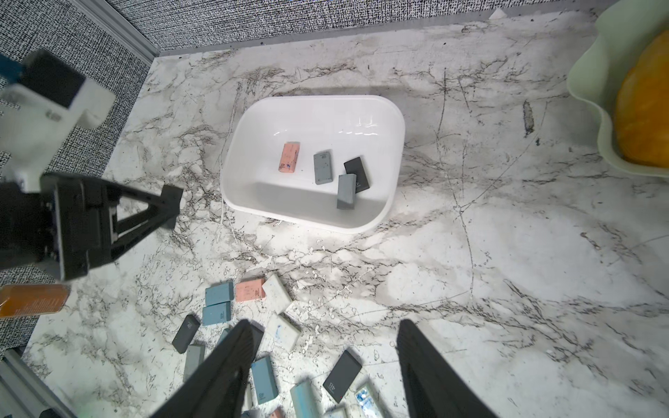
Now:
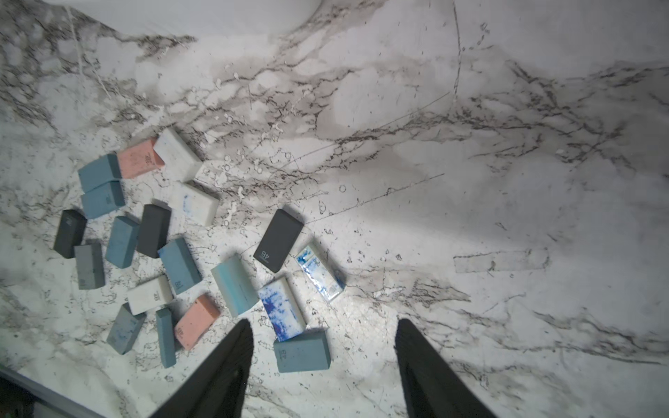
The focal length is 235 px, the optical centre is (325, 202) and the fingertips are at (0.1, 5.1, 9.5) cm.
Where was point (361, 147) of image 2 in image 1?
[406, 315]
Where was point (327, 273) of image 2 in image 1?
[378, 414]
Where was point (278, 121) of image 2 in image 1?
[349, 284]
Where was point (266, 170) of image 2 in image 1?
[337, 317]
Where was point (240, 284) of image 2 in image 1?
[310, 408]
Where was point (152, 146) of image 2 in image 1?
[261, 284]
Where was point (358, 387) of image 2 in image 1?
out of view
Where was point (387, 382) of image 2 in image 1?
out of view
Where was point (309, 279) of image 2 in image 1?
[363, 414]
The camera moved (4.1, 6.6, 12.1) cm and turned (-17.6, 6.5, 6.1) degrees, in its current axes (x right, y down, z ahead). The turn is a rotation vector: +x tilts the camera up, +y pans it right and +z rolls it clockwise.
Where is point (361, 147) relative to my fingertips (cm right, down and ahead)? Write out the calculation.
Match in image 1: (406, 315)
Lens distortion: small, but non-square pixels can throw off triangulation
Depth ≈ 18.6 cm
Right of the camera ≈ 2.9 cm
Down from the camera ≈ -4.1 cm
From the fingertips = (right, down, depth) − fingertips = (2.9, -4.1, 18.6) − (0.1, 5.1, 9.5) = (2.8, -9.2, 9.1) cm
If I closed now, would that point be between the fingertips? no
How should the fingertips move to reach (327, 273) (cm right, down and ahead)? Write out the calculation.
Match in image 1: (378, 414)
Lens distortion: small
Without the rotation = (378, 414) rotated by (17.6, -6.5, -6.1) degrees = (358, 302)
Parallax in x = 358 − 327 = 31 px
Pixels from centre = 358 − 325 = 33 px
Depth = (focal length × move right − pixels from centre × move ahead) ÷ parallax = (235 × 4.1 − 33 × 12.1) ÷ 31 = (963.5 − 399.3) ÷ 31 = 564.2 ÷ 31 = 18.2 cm
Right of the camera ≈ 0.1 cm
Down from the camera ≈ 5.2 cm
From the fingertips = (right, down, depth) − fingertips = (0.1, 5.2, 18.2) − (0.1, 5.1, 9.5) = (0.0, 0.1, 8.7) cm
If I closed now, would that point be between the fingertips? no
